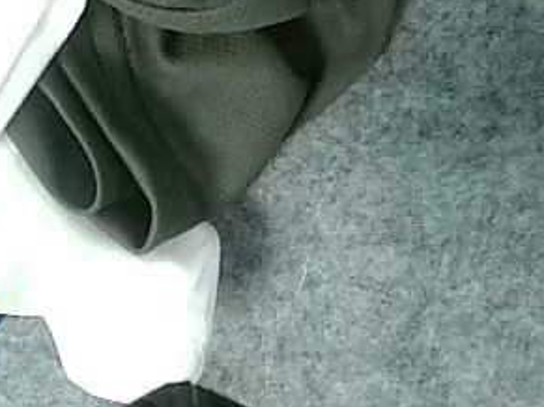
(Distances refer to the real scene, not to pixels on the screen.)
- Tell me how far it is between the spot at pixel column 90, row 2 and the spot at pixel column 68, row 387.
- About 0.108 metres.
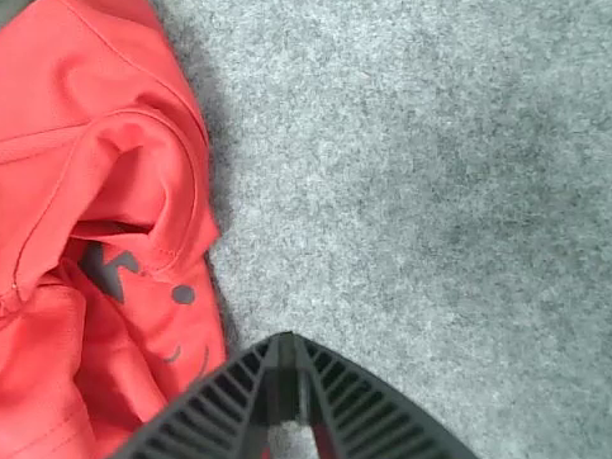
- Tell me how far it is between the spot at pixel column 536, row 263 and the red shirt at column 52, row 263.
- About 0.175 metres.
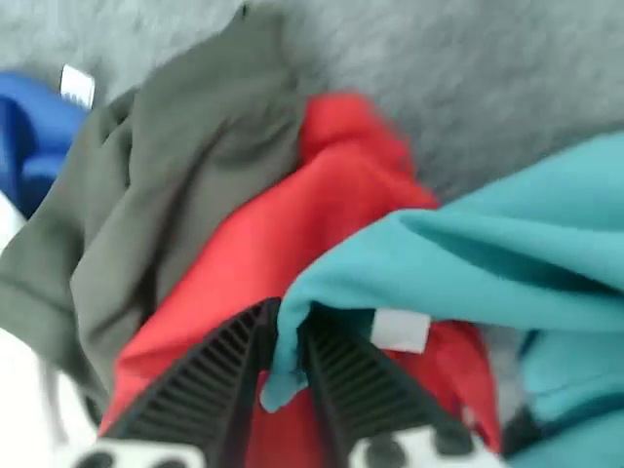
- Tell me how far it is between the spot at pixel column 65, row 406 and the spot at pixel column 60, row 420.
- About 0.006 metres.
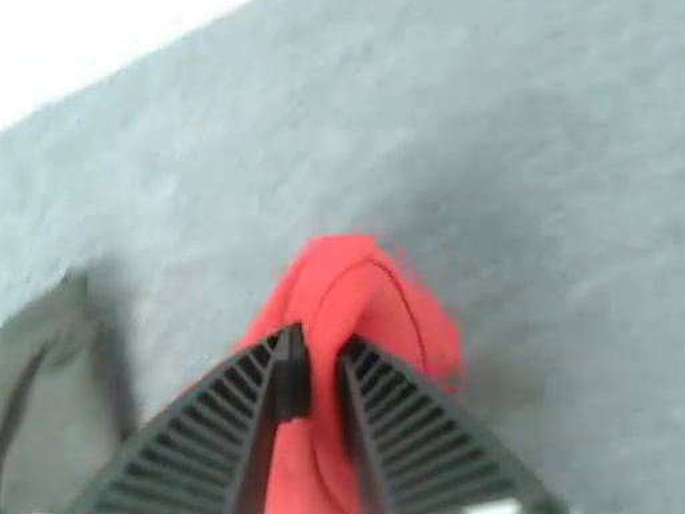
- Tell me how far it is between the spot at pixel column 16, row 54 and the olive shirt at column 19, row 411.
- About 0.237 metres.
